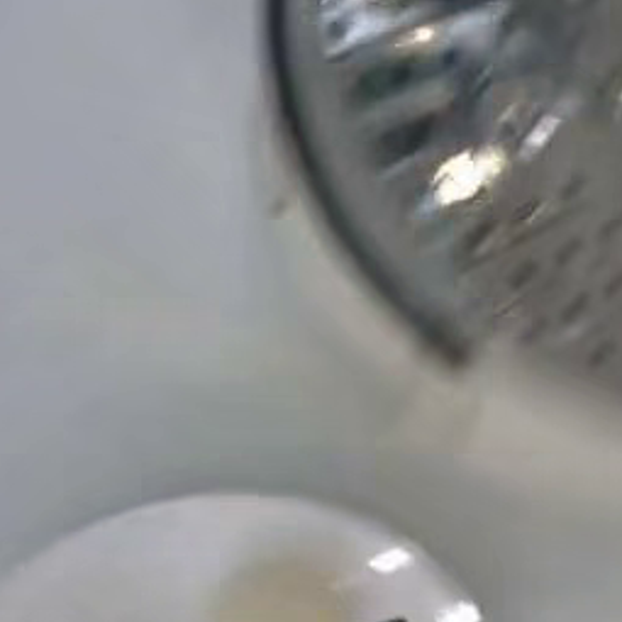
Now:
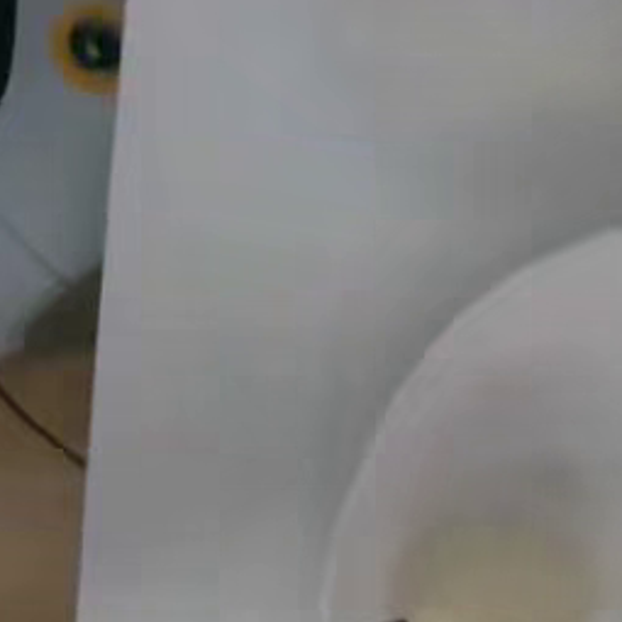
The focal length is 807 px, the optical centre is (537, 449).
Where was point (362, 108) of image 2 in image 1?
[48, 346]
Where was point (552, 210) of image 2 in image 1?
[188, 455]
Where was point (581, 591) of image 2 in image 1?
out of view
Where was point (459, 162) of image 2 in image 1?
[120, 403]
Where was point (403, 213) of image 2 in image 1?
[60, 433]
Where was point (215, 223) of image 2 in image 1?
out of view
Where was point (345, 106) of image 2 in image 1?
[34, 341]
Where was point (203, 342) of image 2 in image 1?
out of view
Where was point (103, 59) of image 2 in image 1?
out of view
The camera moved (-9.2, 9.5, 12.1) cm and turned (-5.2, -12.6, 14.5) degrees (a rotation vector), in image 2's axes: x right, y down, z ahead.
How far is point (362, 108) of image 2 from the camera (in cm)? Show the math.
Match in image 1: (48, 346)
Lens distortion: small
Corrected for the turn = (48, 346) rotated by (5.2, 12.6, -14.5) degrees = (243, 379)
Parallax in y = 379 - 108 = 271 px
Pixels from centre = 379 - 449 = -70 px
Depth = (focal length × move down - pixels from centre × move ahead) / parallax = (807 × 9.5 - (-70) × 12.1) / 271 = (7666.5 - (-847)) / 271 = 8513.5 / 271 = 31.4 cm
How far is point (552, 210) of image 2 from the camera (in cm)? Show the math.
Match in image 1: (188, 455)
Lens distortion: small
Corrected for the turn = (188, 455) rotated by (5.2, 12.6, -14.5) degrees = (384, 444)
Parallax in y = 444 - 210 = 234 px
Pixels from centre = 444 - 449 = -5 px
Depth = (focal length × move down - pixels from centre × move ahead) / parallax = (807 × 9.5 - (-5) × 12.1) / 234 = (7666.5 - (-60.5)) / 234 = 7727 / 234 = 33.0 cm
